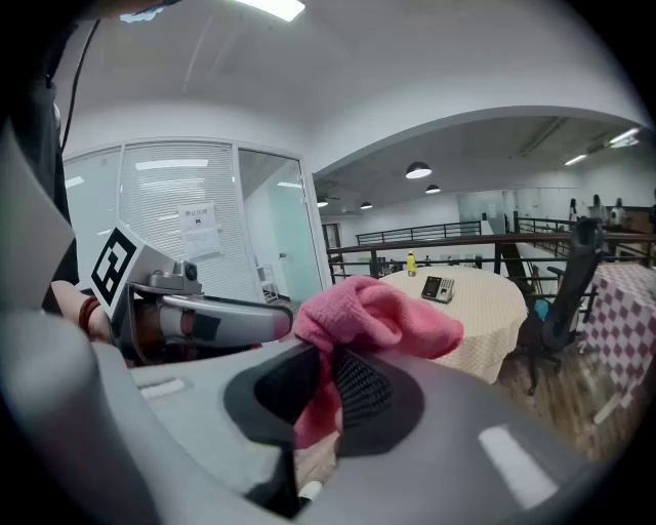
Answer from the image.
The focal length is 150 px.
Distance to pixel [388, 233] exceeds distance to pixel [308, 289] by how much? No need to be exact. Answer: roughly 4.9 meters
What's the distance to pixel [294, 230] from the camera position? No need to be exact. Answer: roughly 2.5 meters
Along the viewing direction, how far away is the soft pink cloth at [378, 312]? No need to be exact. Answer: roughly 0.1 meters
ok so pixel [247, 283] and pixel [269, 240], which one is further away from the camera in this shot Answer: pixel [269, 240]
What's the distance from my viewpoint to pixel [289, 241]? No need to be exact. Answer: roughly 2.7 meters
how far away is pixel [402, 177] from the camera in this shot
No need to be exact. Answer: roughly 5.6 meters
